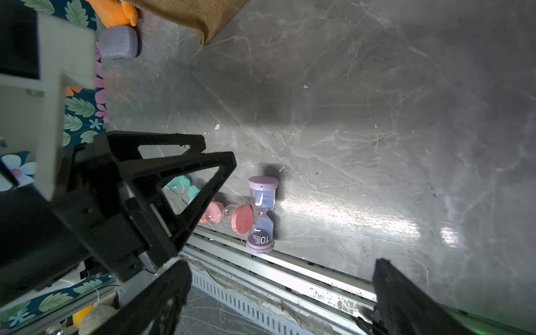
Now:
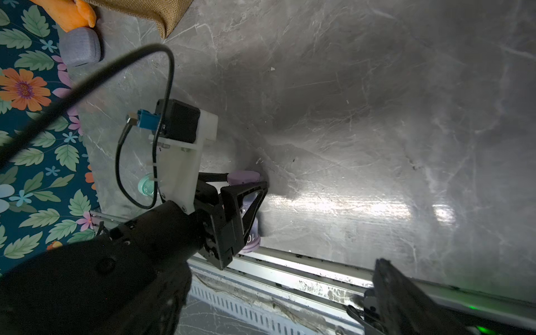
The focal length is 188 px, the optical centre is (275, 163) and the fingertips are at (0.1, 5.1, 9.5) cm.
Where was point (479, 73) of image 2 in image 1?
[505, 116]
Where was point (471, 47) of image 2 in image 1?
[499, 91]
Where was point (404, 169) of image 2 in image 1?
[425, 195]
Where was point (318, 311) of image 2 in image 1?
[325, 319]
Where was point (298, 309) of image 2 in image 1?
[306, 314]
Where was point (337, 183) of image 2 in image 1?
[358, 200]
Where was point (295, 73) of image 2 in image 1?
[327, 93]
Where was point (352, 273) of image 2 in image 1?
[363, 286]
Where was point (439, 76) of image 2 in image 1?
[466, 114]
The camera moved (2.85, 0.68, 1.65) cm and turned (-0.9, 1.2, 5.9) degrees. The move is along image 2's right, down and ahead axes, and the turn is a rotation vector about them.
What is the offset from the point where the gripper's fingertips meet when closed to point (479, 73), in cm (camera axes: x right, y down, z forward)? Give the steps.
Match in image 1: (505, 116)
Lens distortion: small, but non-square pixels can throw off triangulation
Estimated depth ≈ 15.0 cm
Right of the camera ≈ 16.4 cm
Down from the camera ≈ -6.8 cm
Offset = (right, down, depth) - fingertips = (16.4, -6.8, 15.0) - (0.1, 5.1, 9.5) = (16.3, -11.9, 5.5) cm
Between the fingers? no
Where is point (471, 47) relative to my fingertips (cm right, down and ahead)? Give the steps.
Match in image 1: (499, 91)
Lens distortion: small, but non-square pixels can throw off triangulation
Estimated depth ≈ 14.9 cm
Right of the camera ≈ 15.7 cm
Down from the camera ≈ -8.7 cm
Offset = (right, down, depth) - fingertips = (15.7, -8.7, 14.9) - (0.1, 5.1, 9.5) = (15.6, -13.8, 5.4) cm
Between the fingers? no
